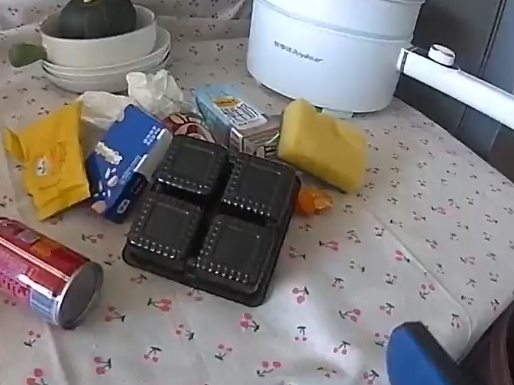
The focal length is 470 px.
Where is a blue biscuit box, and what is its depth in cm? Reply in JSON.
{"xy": [130, 151], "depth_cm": 38.9}
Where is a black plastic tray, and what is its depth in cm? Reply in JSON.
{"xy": [210, 226], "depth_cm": 34.9}
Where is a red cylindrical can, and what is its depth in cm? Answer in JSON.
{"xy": [15, 257], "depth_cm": 29.7}
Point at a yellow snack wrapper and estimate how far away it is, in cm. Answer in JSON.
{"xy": [49, 154], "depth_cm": 43.2}
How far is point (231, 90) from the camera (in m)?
0.515
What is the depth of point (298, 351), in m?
0.309
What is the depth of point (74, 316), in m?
0.308
